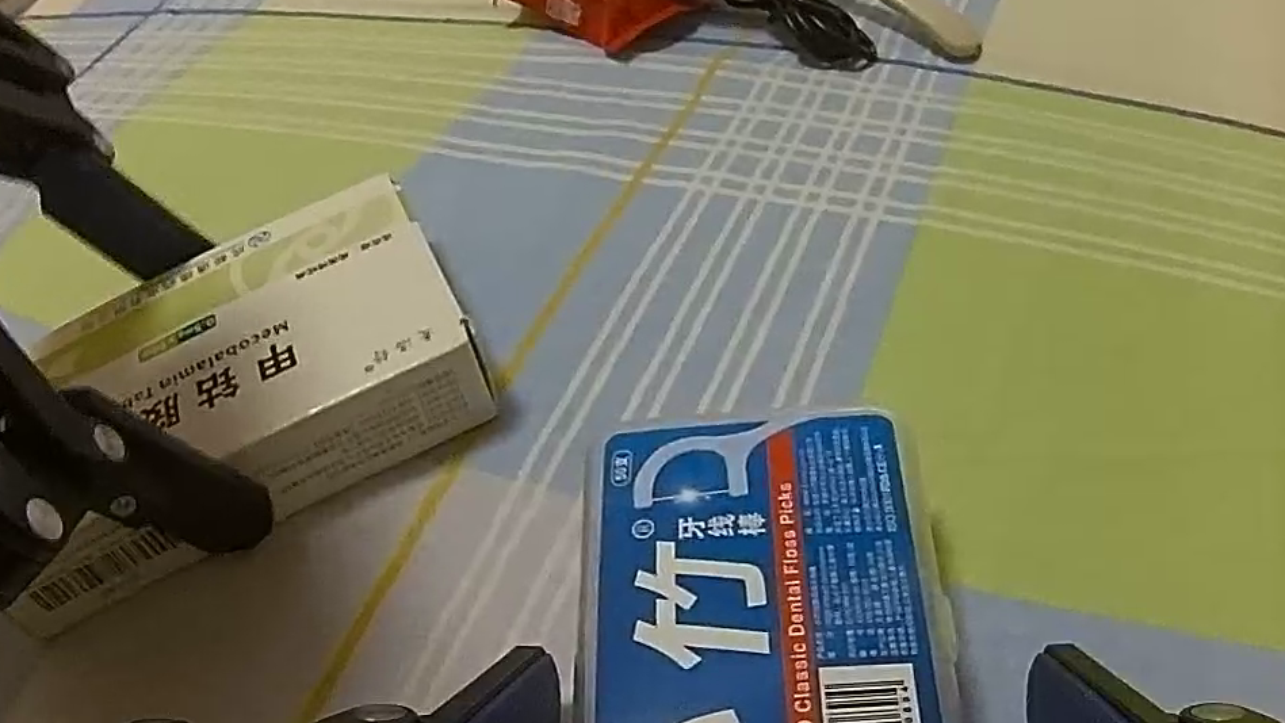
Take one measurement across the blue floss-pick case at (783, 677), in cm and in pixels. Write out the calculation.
Real span ≈ 4.8 cm
Endpoints: (575, 689), (954, 669)
Span in pixels = sqrt((954 - 575)^2 + (689 - 669)^2) = 380 px
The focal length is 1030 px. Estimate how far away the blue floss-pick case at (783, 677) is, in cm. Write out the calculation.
Depth = focal length * real span / span in pixels = 1030 * 4.8 / 380 = 13.0 cm
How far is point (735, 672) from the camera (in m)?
0.126
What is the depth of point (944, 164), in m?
0.259
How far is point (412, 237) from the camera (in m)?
0.211
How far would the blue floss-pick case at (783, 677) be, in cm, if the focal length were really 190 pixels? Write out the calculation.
Depth = focal length * real span / span in pixels = 190 * 4.8 / 380 = 2.4 cm
